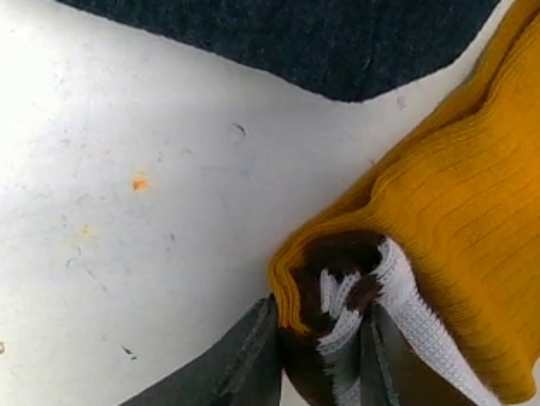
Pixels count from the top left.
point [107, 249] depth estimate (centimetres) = 13.9
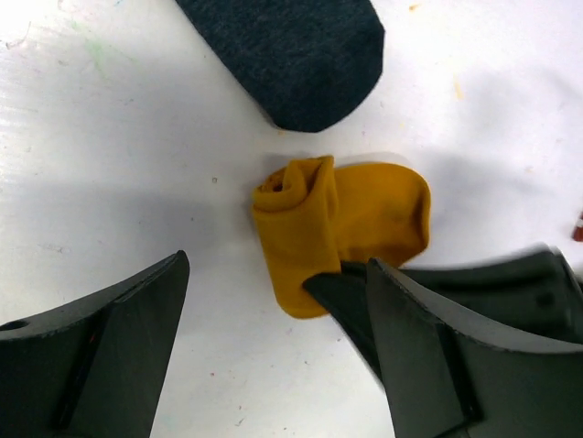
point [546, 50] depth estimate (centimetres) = 28.2
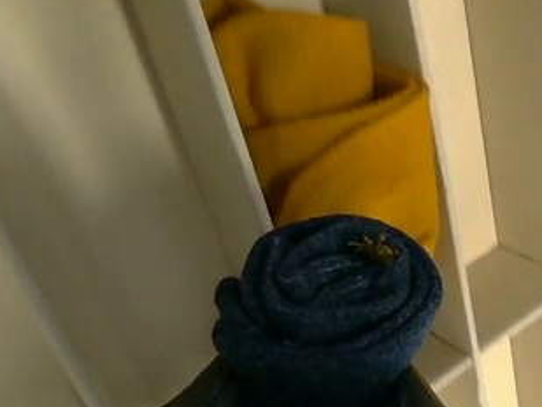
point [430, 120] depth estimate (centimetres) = 19.8
